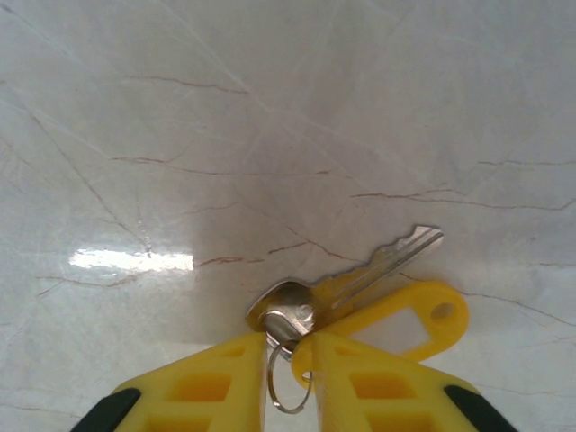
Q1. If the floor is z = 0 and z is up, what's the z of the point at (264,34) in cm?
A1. 0.0cm.

